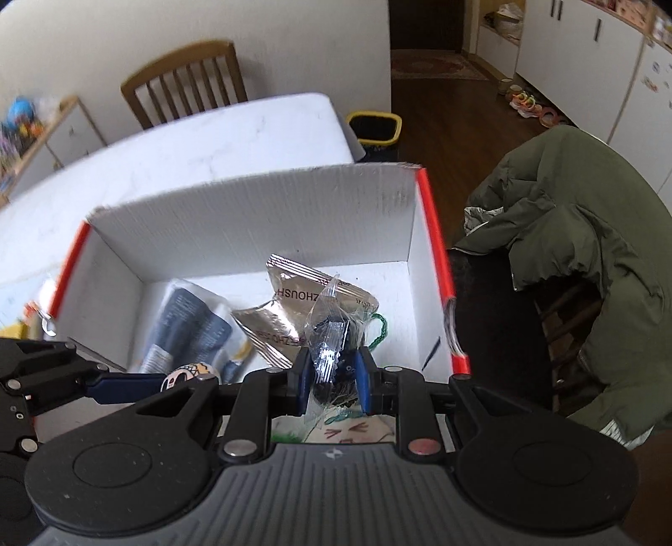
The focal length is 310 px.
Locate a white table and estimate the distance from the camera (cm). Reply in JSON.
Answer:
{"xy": [188, 142], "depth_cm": 43.4}

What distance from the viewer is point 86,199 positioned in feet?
1.353

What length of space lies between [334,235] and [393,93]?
79.79 inches

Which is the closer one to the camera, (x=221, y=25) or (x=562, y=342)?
(x=562, y=342)

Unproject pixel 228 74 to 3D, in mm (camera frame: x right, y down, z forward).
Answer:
(-370, -725, 892)

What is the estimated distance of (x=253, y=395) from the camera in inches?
3.12

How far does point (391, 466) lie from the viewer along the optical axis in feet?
0.168

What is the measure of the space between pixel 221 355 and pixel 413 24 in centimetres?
291.1

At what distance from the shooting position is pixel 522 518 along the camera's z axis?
0.106 ft

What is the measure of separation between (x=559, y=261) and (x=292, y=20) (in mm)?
1099

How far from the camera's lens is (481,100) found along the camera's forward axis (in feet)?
5.683

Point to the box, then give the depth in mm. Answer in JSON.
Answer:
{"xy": [251, 218], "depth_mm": 229}

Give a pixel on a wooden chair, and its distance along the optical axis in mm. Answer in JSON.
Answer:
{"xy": [185, 79], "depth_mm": 876}

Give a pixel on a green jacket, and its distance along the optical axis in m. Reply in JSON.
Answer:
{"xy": [588, 236], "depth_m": 0.347}

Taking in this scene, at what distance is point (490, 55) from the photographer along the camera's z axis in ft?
6.084

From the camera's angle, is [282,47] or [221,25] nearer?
[221,25]

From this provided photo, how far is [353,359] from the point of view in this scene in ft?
0.434

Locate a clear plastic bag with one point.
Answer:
[331, 320]

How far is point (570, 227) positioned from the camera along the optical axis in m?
0.369

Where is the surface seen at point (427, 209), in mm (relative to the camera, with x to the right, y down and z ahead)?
(54, -41, 173)

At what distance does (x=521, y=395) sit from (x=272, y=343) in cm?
50.3

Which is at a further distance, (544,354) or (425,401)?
(544,354)

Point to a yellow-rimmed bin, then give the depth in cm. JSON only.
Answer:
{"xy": [374, 129], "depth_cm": 121.6}
